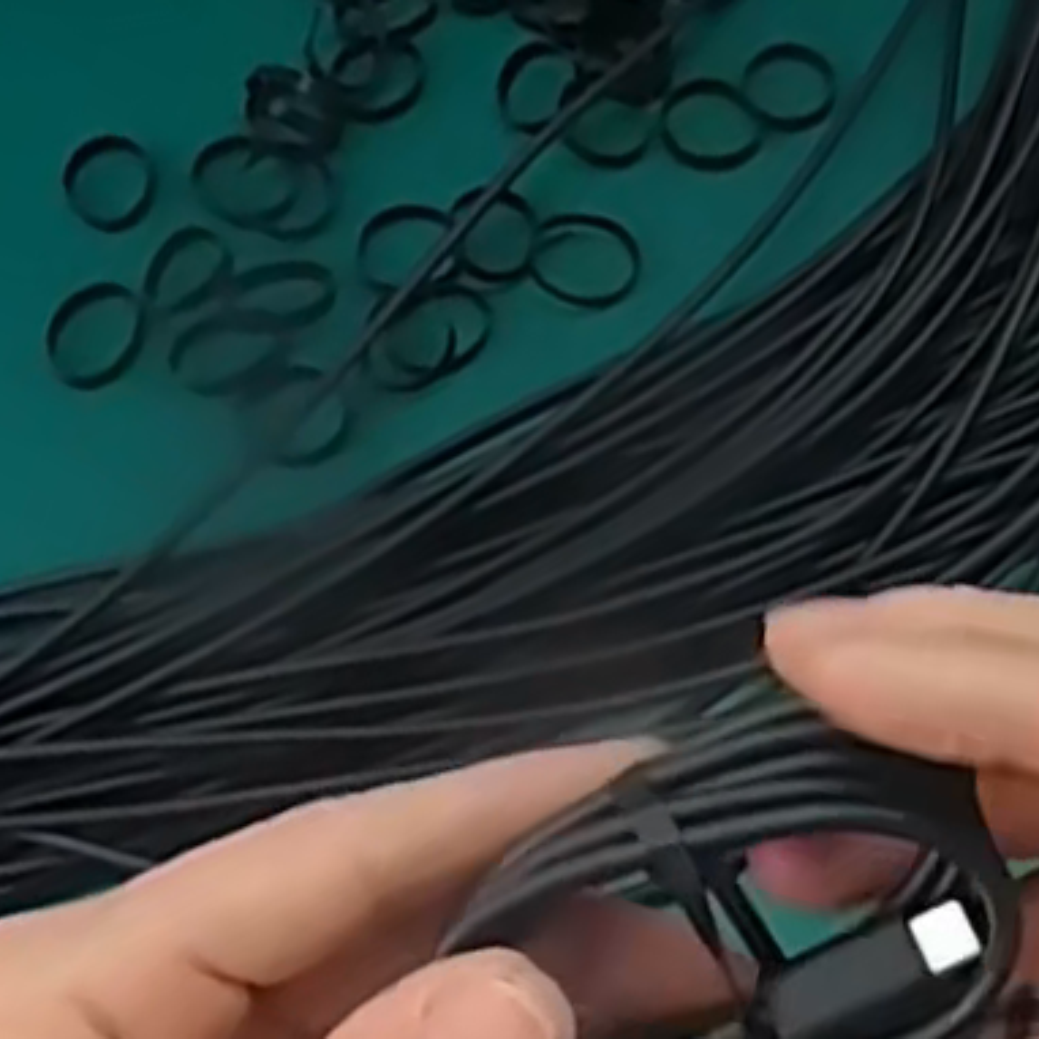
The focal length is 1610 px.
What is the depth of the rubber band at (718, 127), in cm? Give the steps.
Opposite edges: (660, 131), (764, 131)
Physical span ~ 2.7 cm
Span in the image = 764 - 660 = 104 px
Distance = focal length * physical span / span in the image = 1610 * 2.7 / 104 = 41.8 cm
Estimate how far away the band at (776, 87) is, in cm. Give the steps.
Opposite edges: (741, 87), (837, 87)
Physical span ~ 2.5 cm
Span in the image = 837 - 741 = 96 px
Distance = focal length * physical span / span in the image = 1610 * 2.5 / 96 = 41.9 cm
